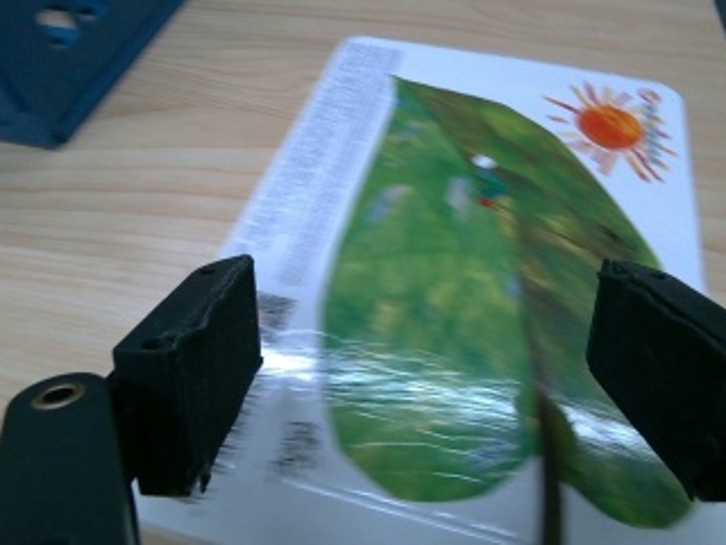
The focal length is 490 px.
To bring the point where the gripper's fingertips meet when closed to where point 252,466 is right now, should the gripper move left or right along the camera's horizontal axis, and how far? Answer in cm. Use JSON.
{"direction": "left", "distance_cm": 4.0}

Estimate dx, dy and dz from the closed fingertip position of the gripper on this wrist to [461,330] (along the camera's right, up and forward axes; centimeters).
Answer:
(1.5, -0.8, 2.6)

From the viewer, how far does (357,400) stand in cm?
12.8

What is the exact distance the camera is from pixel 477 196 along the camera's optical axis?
16.5 cm

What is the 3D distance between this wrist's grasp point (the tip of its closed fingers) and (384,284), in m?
0.036

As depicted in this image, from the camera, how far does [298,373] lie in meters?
0.132

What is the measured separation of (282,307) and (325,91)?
97 mm

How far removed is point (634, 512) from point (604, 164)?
11.5cm

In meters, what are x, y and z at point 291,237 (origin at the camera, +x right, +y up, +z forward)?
(-0.022, 0.011, 0.157)

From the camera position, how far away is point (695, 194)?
0.542 ft

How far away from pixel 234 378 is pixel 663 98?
0.198 m

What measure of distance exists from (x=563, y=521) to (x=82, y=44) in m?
0.215

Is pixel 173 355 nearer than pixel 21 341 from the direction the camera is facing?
Yes

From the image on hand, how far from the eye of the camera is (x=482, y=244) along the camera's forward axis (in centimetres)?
15.4

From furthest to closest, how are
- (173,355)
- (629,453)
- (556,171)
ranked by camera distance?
1. (556,171)
2. (629,453)
3. (173,355)

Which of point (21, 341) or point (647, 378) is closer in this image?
point (647, 378)

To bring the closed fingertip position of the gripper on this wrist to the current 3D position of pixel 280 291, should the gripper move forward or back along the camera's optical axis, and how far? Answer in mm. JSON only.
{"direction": "forward", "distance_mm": 34}

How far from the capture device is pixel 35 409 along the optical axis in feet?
0.203

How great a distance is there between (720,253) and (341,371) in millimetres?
126

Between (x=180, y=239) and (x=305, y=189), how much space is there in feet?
0.142

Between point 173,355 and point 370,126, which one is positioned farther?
point 370,126

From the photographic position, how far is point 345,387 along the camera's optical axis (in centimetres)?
13.0

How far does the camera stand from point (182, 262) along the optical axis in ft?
0.499

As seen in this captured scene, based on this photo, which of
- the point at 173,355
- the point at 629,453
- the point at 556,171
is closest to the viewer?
the point at 173,355

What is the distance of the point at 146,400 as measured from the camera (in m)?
0.069

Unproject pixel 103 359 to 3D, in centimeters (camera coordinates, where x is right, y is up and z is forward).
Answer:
(-7.0, -2.4, 13.6)

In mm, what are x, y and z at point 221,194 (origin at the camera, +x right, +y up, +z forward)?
(-47, 26, 167)
